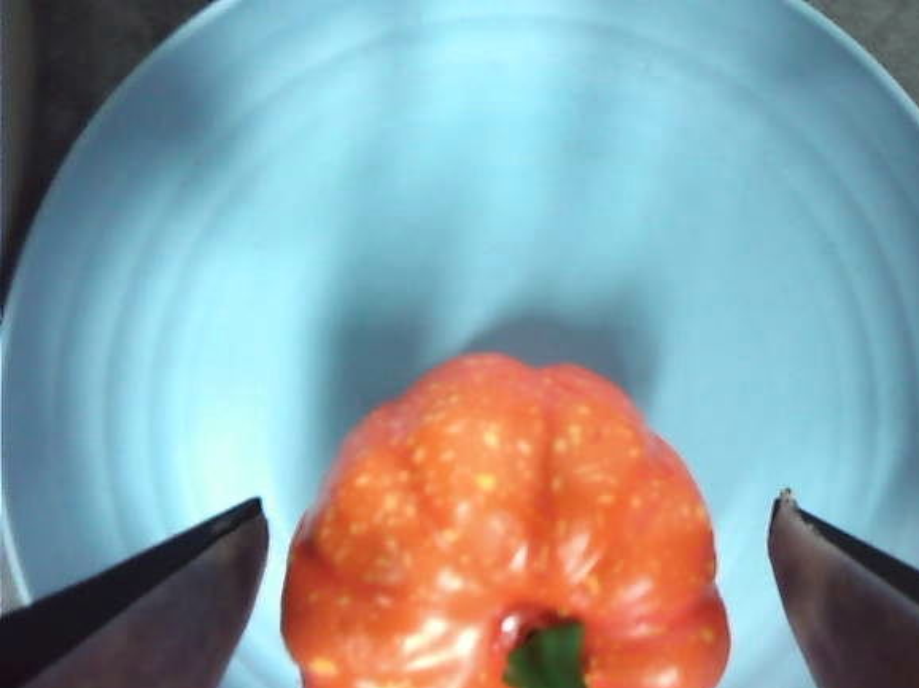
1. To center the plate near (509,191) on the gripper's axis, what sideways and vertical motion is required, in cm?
Left: 0.2 cm, up: 5.4 cm.
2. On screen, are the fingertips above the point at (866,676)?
Yes.
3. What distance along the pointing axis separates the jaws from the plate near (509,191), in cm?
5.2 cm.
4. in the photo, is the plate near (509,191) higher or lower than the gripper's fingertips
Higher.
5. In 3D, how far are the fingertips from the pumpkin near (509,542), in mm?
24 mm.
